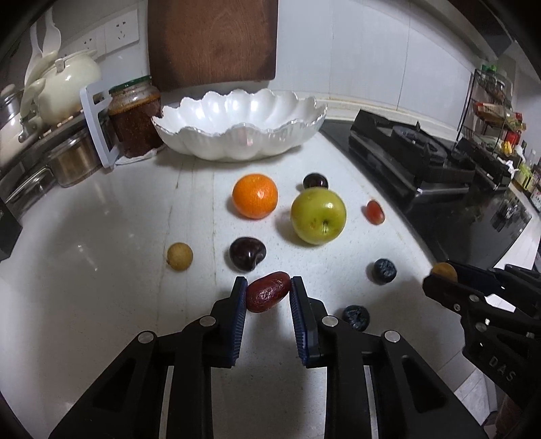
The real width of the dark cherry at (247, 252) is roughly 2.6 cm.
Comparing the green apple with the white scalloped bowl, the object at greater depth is the white scalloped bowl.
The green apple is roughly 4.7 cm across.
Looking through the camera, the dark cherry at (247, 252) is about 15.5 cm away.
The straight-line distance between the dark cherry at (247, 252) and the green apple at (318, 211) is 6.3 cm.
